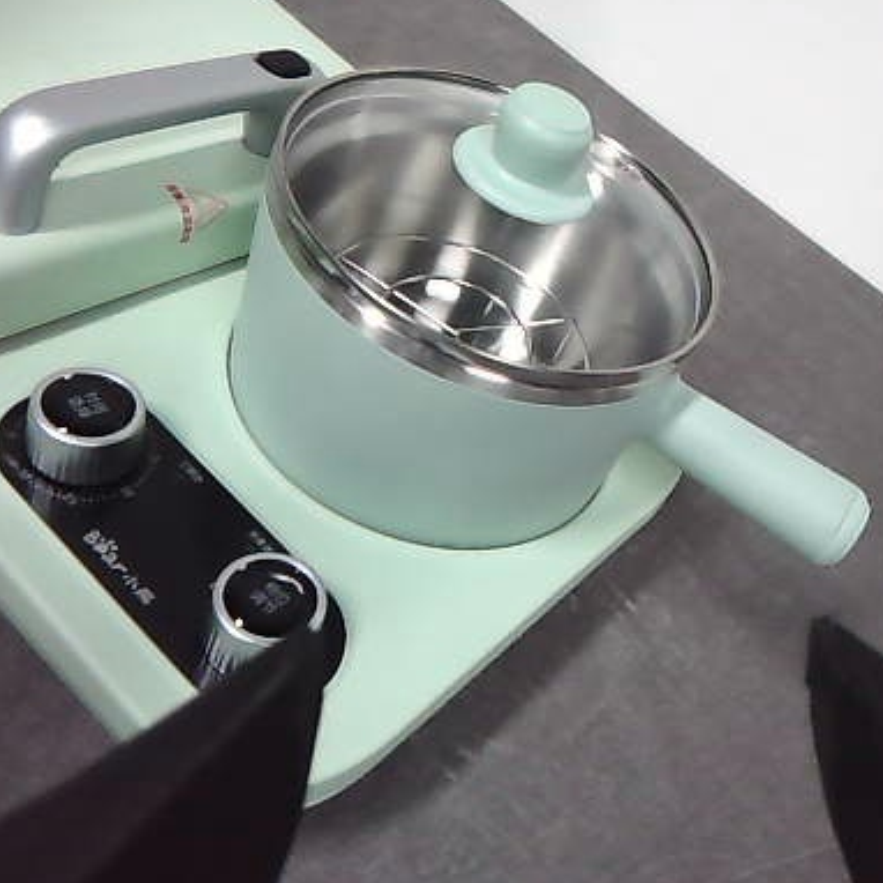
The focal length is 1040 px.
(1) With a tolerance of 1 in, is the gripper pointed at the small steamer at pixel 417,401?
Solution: no
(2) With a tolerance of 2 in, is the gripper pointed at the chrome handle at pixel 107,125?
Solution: no
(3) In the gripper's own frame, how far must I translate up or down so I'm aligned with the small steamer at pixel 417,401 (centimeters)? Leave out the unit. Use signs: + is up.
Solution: -3.9
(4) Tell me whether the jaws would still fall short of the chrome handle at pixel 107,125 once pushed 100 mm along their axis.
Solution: yes
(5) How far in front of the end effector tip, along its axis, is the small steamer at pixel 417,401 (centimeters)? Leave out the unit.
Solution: 18.9
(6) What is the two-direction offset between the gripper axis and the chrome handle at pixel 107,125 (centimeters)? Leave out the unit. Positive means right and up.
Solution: (-14.7, 3.5)
